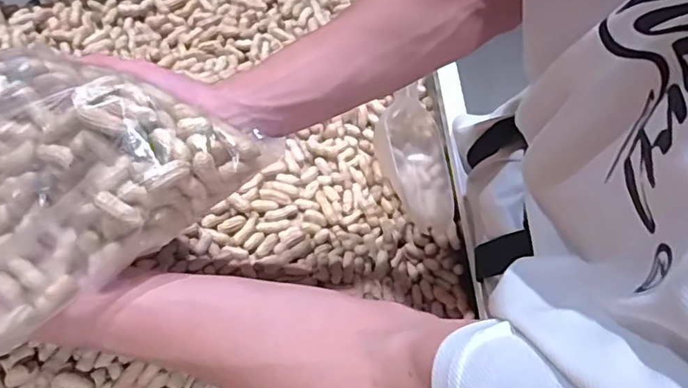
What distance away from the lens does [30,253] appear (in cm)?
37.5

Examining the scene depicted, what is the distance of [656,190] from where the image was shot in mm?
214

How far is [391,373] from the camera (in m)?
0.30

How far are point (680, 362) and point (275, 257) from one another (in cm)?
45.6

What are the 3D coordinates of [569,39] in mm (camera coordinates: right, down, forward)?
(133, -90, 323)

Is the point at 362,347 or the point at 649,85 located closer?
the point at 649,85

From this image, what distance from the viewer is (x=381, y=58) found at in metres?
0.41

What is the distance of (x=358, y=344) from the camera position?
31.6cm

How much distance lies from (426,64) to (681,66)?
8.38 inches

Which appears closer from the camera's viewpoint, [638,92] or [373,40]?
[638,92]

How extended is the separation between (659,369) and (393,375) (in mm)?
139

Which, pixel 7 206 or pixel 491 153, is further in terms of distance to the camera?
pixel 491 153

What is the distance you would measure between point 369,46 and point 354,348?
219 millimetres

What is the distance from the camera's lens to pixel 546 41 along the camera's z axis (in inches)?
13.84

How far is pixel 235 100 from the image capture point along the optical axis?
1.361ft

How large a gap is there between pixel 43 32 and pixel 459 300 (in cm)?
68.9

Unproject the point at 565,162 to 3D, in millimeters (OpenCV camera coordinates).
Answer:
(133, -19, 328)

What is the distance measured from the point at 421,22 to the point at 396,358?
24.0cm

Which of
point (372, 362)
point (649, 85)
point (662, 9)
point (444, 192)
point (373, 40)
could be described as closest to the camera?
point (662, 9)

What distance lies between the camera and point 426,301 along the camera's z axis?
659mm

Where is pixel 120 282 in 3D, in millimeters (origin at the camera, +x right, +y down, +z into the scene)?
(-150, 60, 365)

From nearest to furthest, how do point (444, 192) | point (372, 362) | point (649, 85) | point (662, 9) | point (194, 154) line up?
point (662, 9) → point (649, 85) → point (372, 362) → point (194, 154) → point (444, 192)

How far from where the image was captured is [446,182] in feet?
2.26
